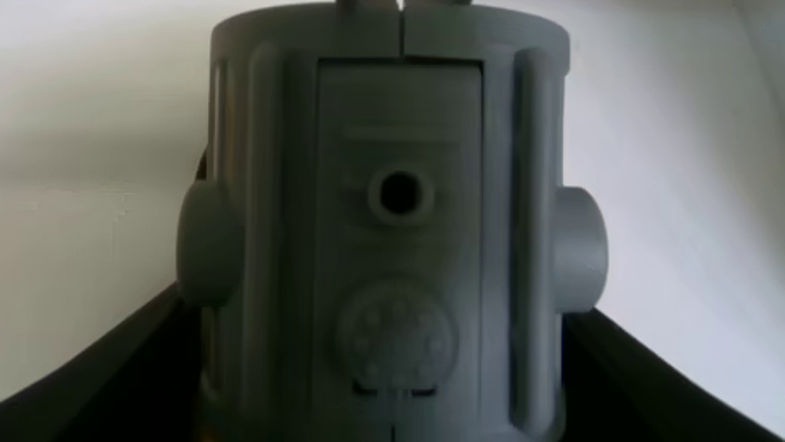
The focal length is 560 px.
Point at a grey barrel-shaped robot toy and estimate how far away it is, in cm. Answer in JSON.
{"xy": [393, 244], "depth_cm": 6.3}
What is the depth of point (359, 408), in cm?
6.0
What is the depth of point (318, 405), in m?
0.061
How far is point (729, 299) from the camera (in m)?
0.137
